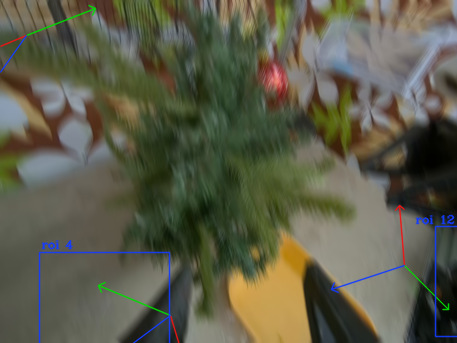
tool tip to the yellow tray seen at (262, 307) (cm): 34.2
